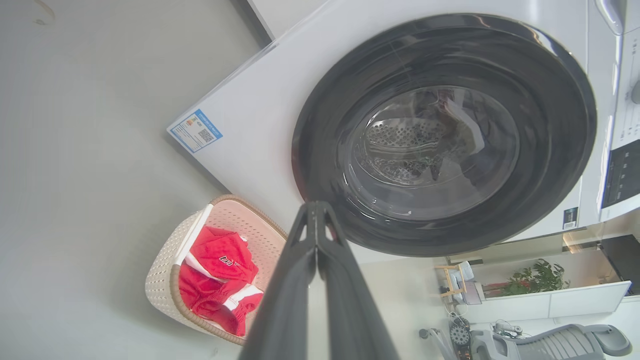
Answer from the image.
- Can you tell how far the spot at (566, 178) is from the camera? Roughly is fine. Don't use digits.
- fifteen inches
- Which of the spot at (496, 239) and the spot at (336, 106) is at the front, depth-wise?
- the spot at (336, 106)
- What is the distance between the spot at (186, 127) and the spot at (566, 178), measured point to point? Roughly is fine. Don't use digits.
- twenty-seven inches
- Estimate the real-world distance between the spot at (171, 202) and the spot at (336, 106). Roughly is fine. Don't use digits.
- sixteen inches
- Looking at this photo, what's the depth of the spot at (66, 285)? Roughly is fine. Don't use digits.
- fourteen inches
